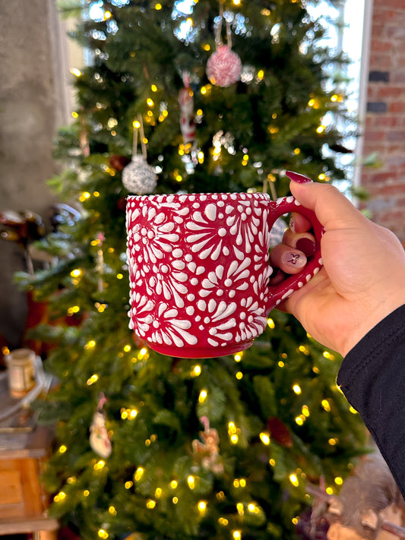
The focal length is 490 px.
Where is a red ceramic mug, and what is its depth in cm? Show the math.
Position in the image: (206, 269)
Edge pixels: (133, 328), (294, 199)
Size in the image = √((294 − 133)² + (328 − 199)²) = 206 px
True size ≈ 12.7 cm
Distance = focal length × true size / size in the image = 490 × 12.7 / 206 = 30.2 cm
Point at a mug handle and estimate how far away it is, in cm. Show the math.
Position in the image: (311, 260)
Edge pixels: (290, 295), (296, 200)
Size in the image = √((296 − 290)² + (295 − 200)²) = 95 px
True size ≈ 6.5 cm
Distance = focal length × true size / size in the image = 490 × 6.5 / 95 = 33.5 cm
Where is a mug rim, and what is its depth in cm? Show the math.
Position in the image: (204, 194)
Edge pixels: (126, 197), (269, 196)
Size in the image = √((269 − 126)² + (197 − 196)²) = 143 px
True size ≈ 8.5 cm
Distance = focal length × true size / size in the image = 490 × 8.5 / 143 = 29.1 cm
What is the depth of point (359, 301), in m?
0.332
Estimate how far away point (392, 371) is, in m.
0.287
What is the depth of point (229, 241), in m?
0.293
